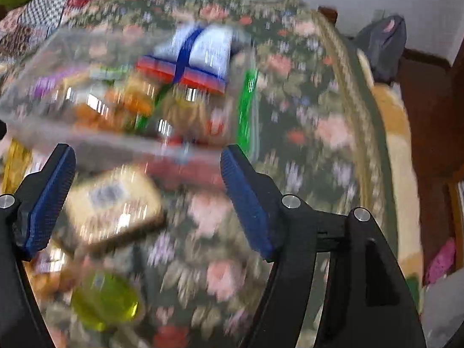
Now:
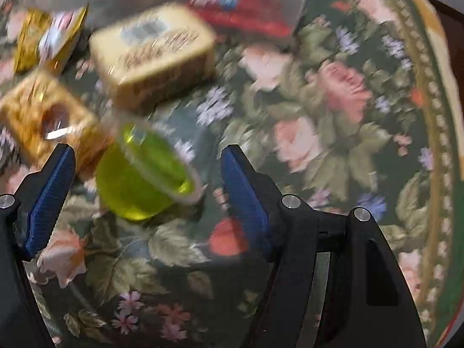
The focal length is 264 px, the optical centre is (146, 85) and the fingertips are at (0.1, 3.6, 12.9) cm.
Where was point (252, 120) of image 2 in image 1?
[190, 262]
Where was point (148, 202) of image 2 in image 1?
[107, 318]
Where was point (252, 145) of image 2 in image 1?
[187, 281]
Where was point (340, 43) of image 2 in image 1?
[287, 181]
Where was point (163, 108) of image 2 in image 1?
[121, 249]
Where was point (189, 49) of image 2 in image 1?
[140, 216]
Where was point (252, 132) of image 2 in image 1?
[188, 272]
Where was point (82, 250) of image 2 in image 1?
[63, 342]
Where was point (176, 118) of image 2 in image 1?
[130, 258]
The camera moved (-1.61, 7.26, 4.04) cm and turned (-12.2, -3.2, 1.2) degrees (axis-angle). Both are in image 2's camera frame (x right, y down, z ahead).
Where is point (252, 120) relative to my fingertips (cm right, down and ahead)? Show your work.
Match in image 1: (190, 262)
Lens distortion: too large to triangulate
Depth by eye ≈ 14.0 cm
Right of the camera ≈ 6.0 cm
Down from the camera ≈ 2.0 cm
Offset = (right, down, depth) - fingertips = (6.0, 2.0, 14.0) - (0.1, 3.6, 12.9) = (5.9, -1.6, 1.1) cm
Would closing now pinch that exact spot? no
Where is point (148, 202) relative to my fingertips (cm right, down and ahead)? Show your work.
Match in image 1: (107, 318)
Lens distortion: too large to triangulate
Depth by eye ≈ 11.0 cm
Right of the camera ≈ 0.1 cm
Down from the camera ≈ 5.2 cm
Offset = (right, down, depth) - fingertips = (0.1, 5.2, 11.0) - (0.1, 3.6, 12.9) = (0.0, 1.6, -1.9) cm
Would closing now pinch that exact spot? maybe
